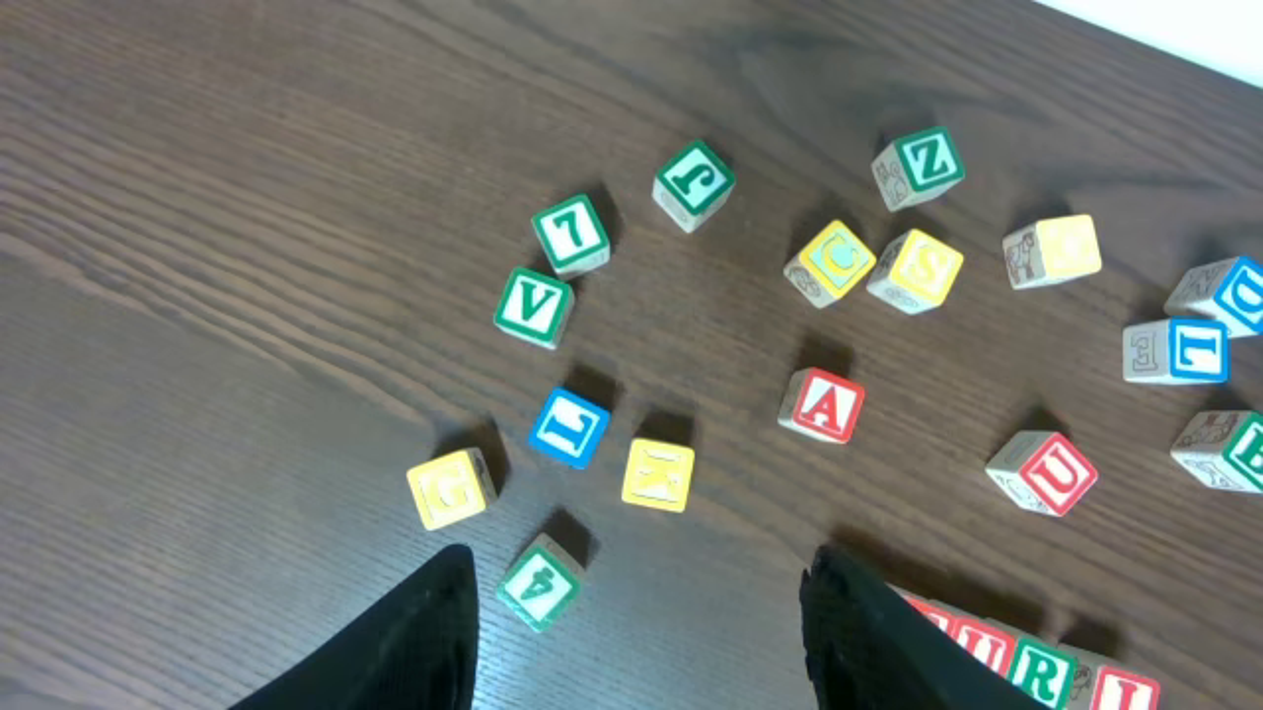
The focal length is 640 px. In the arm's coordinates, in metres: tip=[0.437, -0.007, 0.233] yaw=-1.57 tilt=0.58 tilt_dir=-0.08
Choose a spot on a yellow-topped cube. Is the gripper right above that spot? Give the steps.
Yellow-topped cube: at (448, 482)
Going straight down, the gripper lands at: (608, 478)
Error right in the picture ≈ -0.075 m
Error up in the picture ≈ -0.001 m
Picture right, in the arm's axes = (cos(yaw), sin(yaw)) = (cos(-1.57), sin(-1.57)) = (0.001, -1.000)
Picture up, in the arm's axes = (-sin(yaw), cos(yaw)) = (1.000, 0.001)
Move = error right × picture right + error up × picture up = -0.075 × (0.001, -1.000) + (-0.001) × (1.000, 0.001) = (-0.001, 0.075) m
Target = tip + move = (0.437, -0.007) + (-0.001, 0.075) = (0.436, 0.068) m
Length of the move = √((-0.001)² + 0.075²) = 0.075 m
Lined up (within 0.02 m)? 0.075 ≥ 0.02, so no
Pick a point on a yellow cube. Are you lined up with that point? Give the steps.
Yellow cube: at (656, 480)
Going straight down, the gripper lands at: (608, 478)
Error right in the picture ≈ 0.022 m
Error up in the picture ≈ 0.001 m
Picture right, in the arm's axes = (cos(yaw), sin(yaw)) = (cos(-1.57), sin(-1.57)) = (0.001, -1.000)
Picture up, in the arm's axes = (-sin(yaw), cos(yaw)) = (1.000, 0.001)
Move = error right × picture right + error up × picture up = 0.022 × (0.001, -1.000) + 0.001 × (1.000, 0.001) = (0.001, -0.022) m
Target = tip + move = (0.437, -0.007) + (0.001, -0.022) = (0.438, -0.029) m
Length of the move = √(0.001² + (-0.022)²) = 0.022 m
Lined up (within 0.02 m)? 0.022 ≥ 0.02, so no
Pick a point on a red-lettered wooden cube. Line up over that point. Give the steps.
Red-lettered wooden cube: at (1040, 472)
Going straight down, the gripper lands at: (608, 478)
Error right in the picture ≈ 0.209 m
Error up in the picture ≈ 0.005 m
Picture right, in the arm's axes = (cos(yaw), sin(yaw)) = (cos(-1.57), sin(-1.57)) = (0.001, -1.000)
Picture up, in the arm's axes = (-sin(yaw), cos(yaw)) = (1.000, 0.001)
Move = error right × picture right + error up × picture up = 0.209 × (0.001, -1.000) + 0.005 × (1.000, 0.001) = (0.005, -0.209) m
Target = tip + move = (0.437, -0.007) + (0.005, -0.209) = (0.442, -0.216) m
Length of the move = √(0.005² + (-0.209)²) = 0.209 m
Lined up already (within 0.02 m)? 0.209 ≥ 0.02, so no
